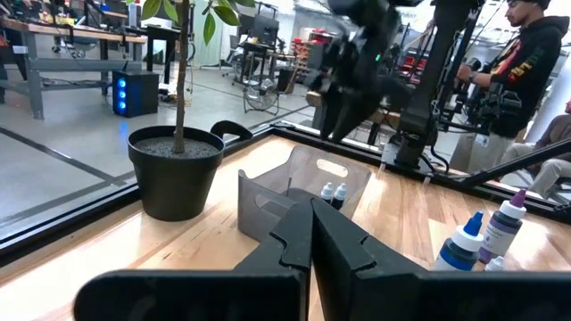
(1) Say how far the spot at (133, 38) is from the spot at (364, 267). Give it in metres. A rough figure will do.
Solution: 3.21 metres
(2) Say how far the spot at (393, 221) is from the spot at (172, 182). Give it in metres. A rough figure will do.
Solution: 0.36 metres
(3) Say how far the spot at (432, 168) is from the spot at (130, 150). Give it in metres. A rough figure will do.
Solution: 0.64 metres
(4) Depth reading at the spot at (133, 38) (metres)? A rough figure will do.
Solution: 2.66 metres
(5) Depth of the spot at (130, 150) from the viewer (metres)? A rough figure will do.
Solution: 0.34 metres
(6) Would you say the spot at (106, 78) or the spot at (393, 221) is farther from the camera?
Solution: the spot at (106, 78)
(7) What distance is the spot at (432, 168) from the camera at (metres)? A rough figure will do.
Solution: 0.69 metres
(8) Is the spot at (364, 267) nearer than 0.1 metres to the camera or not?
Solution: yes
